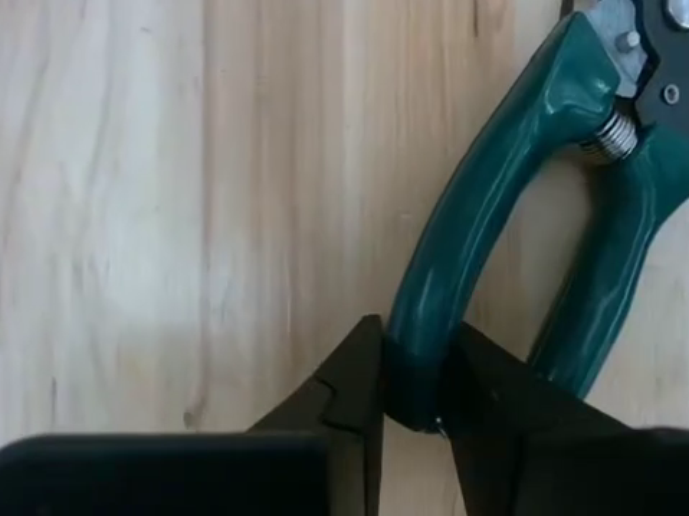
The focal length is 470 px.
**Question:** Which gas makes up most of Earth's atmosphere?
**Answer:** Nitrogen

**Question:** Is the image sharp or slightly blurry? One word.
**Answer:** Blurry

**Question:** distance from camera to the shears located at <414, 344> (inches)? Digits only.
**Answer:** 3.5

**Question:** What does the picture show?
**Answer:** A black gripper closes around one of the green handles of a spring-loaded hand tool, which looks like pruning shears, on a light wooden surface.

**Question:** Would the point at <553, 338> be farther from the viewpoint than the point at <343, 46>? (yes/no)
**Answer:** no

